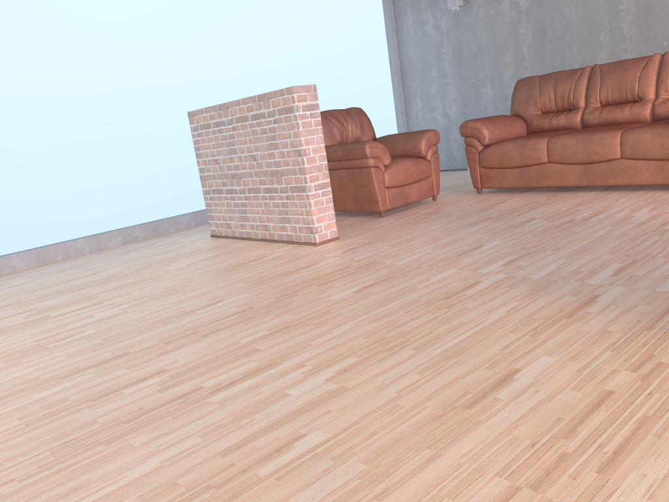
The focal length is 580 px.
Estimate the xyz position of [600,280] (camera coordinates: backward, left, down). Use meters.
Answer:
(-2.38, -1.09, 0.12)

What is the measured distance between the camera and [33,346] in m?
2.63

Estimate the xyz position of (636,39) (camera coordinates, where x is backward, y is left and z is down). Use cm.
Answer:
(-550, -286, -201)

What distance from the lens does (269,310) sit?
8.65 ft

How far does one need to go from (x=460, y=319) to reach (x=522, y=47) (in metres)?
5.10

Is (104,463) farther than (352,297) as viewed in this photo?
No

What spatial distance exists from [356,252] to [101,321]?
4.92ft

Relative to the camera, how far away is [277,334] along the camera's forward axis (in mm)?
2301

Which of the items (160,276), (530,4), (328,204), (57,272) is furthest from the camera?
(530,4)

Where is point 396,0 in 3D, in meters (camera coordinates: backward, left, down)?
(-7.40, -0.80, -3.19)

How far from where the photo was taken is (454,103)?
23.5 feet

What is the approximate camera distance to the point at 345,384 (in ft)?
5.83

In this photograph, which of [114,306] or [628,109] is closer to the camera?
[114,306]

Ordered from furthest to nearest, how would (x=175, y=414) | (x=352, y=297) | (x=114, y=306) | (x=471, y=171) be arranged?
(x=471, y=171) → (x=114, y=306) → (x=352, y=297) → (x=175, y=414)

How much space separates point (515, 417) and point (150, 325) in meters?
1.80

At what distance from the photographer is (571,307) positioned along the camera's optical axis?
6.99 feet

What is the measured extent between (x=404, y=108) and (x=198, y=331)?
590 cm

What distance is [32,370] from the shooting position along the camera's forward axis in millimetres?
2304

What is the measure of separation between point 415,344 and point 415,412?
475 mm

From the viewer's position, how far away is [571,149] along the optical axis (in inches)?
174

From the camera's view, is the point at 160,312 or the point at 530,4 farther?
the point at 530,4

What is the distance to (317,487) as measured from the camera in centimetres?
128

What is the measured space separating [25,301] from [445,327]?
271cm
